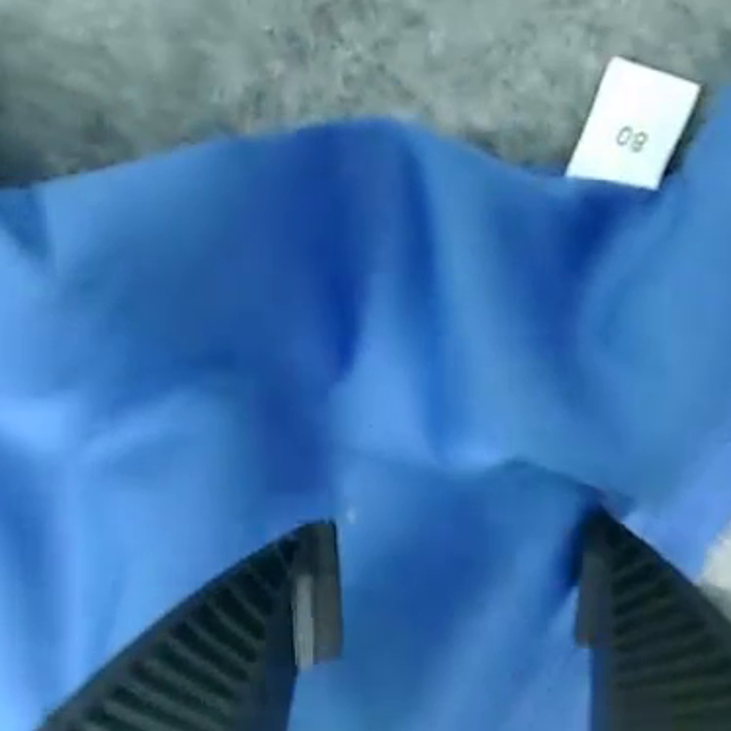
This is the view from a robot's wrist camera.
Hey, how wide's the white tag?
1.4 cm

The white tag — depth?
12.7 cm

